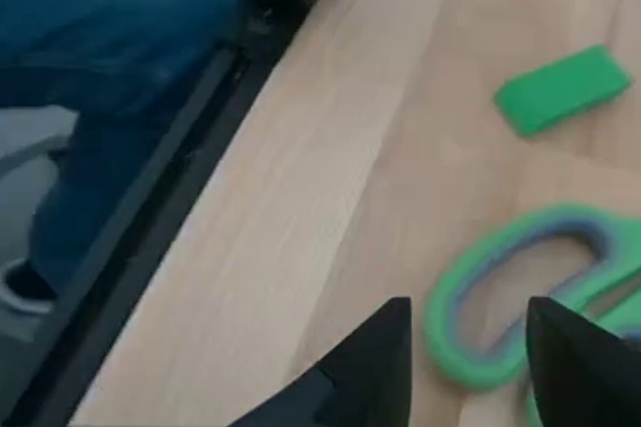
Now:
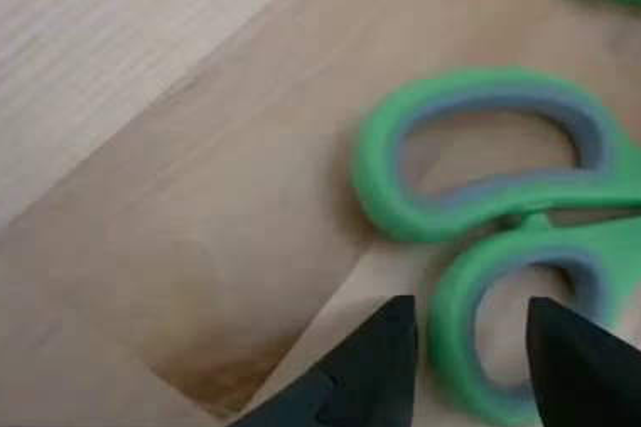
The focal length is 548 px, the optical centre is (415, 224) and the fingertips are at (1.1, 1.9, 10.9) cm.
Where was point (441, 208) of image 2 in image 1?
[499, 354]
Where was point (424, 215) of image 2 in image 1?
[487, 366]
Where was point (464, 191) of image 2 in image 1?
[512, 332]
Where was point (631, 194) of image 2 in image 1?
out of view
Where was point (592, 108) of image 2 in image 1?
[584, 212]
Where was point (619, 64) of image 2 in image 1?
[598, 159]
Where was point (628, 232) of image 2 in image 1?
out of view
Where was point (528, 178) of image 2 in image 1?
[558, 295]
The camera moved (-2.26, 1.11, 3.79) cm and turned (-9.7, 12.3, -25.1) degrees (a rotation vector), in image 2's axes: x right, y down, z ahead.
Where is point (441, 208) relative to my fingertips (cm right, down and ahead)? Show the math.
Match in image 1: (499, 354)
Lens distortion: small
With the camera's turn undone = (499, 354) rotated by (9.7, -12.3, 25.1) degrees = (342, 259)
Parallax in x = 342 − 441 = -99 px
Pixels from centre = 342 − 415 = -73 px
Depth = (focal length × move right − pixels from centre × move ahead) / parallax = (548 × (-2.26) − (-73) × 3.79) / (-99) = (-1238.48 − (-276.67)) / (-99) = -961.81 / (-99) = 9.7 cm
Right of the camera = (x − centre x) × depth / focal length = (441 − 415) × 9.7 / 548 = 0.5 cm
Down from the camera = (y − centre y) × depth / focal length = (208 − 224) × 9.7 / 548 = -0.3 cm
From the fingertips = (right, down, depth) − fingertips = (0.5, -0.3, 9.7) − (1.1, 1.9, 10.9) = (-0.6, -2.2, -1.2) cm
Between the fingers? no
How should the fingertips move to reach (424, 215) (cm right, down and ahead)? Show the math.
Match in image 1: (487, 366)
Lens distortion: small
With the camera's turn undone = (487, 366) rotated by (9.7, -12.3, 25.1) degrees = (326, 265)
Parallax in x = 326 − 424 = -98 px
Pixels from centre = 326 − 415 = -89 px
Depth = (focal length × move right − pixels from centre × move ahead) / parallax = (548 × (-2.26) − (-89) × 3.79) / (-98) = (-1238.48 − (-337.31)) / (-98) = -901.17 / (-98) = 9.2 cm
Right of the camera = (x − centre x) × depth / focal length = (424 − 415) × 9.2 / 548 = 0.2 cm
Down from the camera = (y − centre y) × depth / focal length = (215 − 224) × 9.2 / 548 = -0.2 cm
From the fingertips = (right, down, depth) − fingertips = (0.2, -0.2, 9.2) − (1.1, 1.9, 10.9) = (-0.9, -2.1, -1.7) cm
Between the fingers? no
